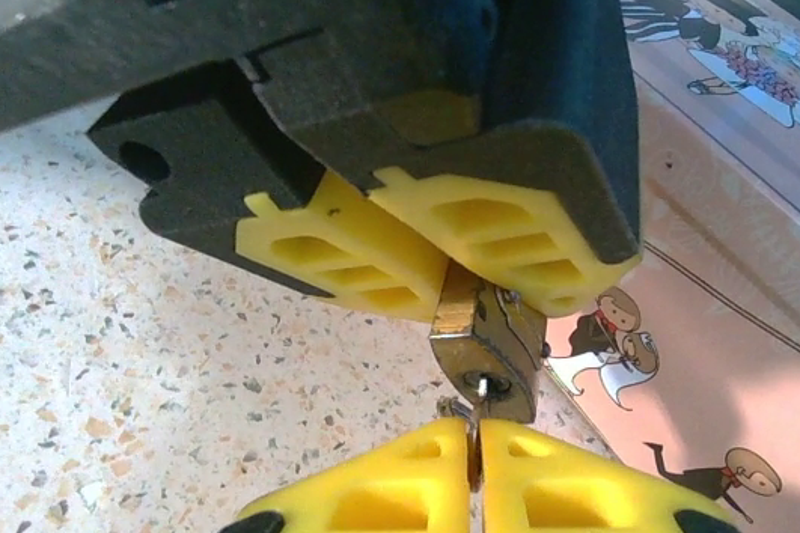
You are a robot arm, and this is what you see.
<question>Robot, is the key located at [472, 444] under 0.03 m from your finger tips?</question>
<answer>Yes.</answer>
